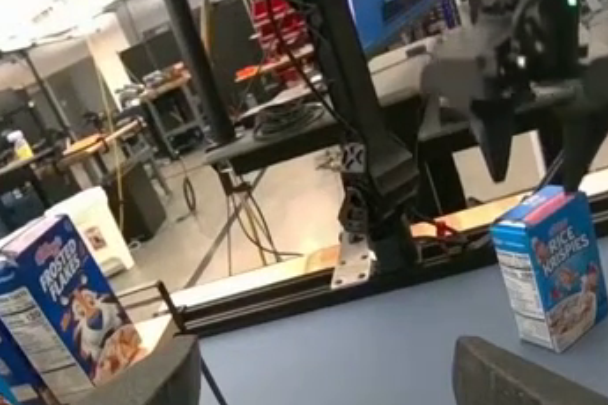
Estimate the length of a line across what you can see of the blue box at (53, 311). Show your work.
Actual span ≈ 8.0 cm
Opposite edges: (15, 338), (105, 276)
Span in pixels = √((105 − 15)² + (338 − 276)²) = 109 px
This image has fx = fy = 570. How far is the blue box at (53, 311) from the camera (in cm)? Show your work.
Depth = focal length × actual span ÷ span in pixels = 570 × 8.0 ÷ 109 = 41.8 cm
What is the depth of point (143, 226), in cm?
454.6
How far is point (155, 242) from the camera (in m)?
4.435
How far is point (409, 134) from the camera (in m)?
1.043
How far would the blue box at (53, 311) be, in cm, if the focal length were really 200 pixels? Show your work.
Depth = focal length × actual span ÷ span in pixels = 200 × 8.0 ÷ 109 = 14.7 cm
